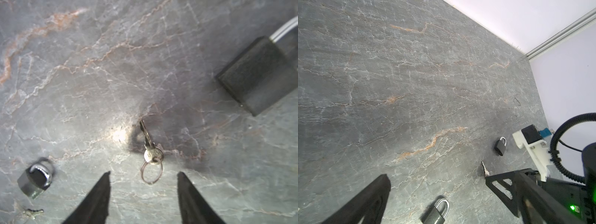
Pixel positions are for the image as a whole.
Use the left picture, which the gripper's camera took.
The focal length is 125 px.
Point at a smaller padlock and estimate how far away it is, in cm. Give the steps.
Pixel: (36, 181)
Edges: (25, 170), (45, 190)
Size in pixels = √((45 - 25)² + (190 - 170)²) = 28 px
Real size ≈ 3.1 cm
Depth = focal length · real size / size in pixels = 125 · 3.1 / 28 = 13.8 cm
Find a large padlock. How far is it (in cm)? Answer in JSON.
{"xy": [259, 75], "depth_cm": 6.8}
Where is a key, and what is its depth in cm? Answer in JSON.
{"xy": [148, 143], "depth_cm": 10.8}
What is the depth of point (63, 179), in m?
0.15
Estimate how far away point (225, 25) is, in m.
0.07
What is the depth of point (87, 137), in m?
0.12
